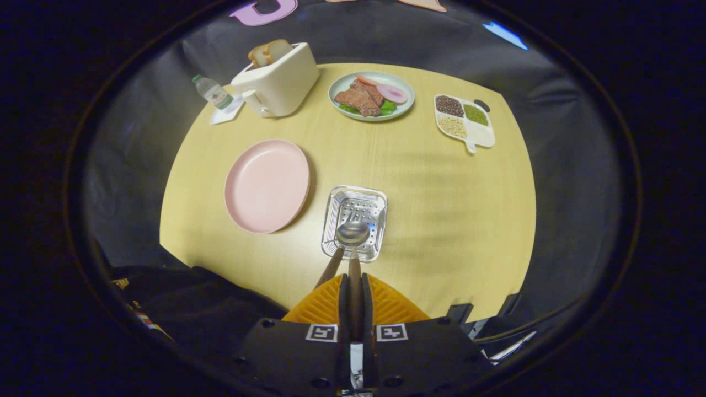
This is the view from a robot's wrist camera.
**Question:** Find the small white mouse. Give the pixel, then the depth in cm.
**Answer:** no small white mouse visible

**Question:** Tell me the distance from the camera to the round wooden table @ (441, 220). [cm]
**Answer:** 31.5 cm

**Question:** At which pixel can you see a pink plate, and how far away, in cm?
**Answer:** (267, 184), 34.3 cm

